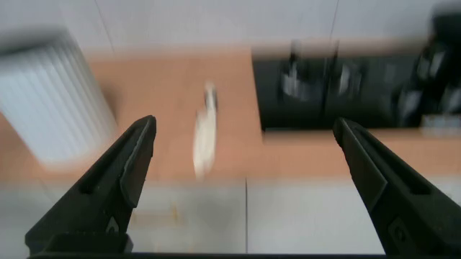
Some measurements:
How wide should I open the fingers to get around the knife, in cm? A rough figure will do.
around 5 cm
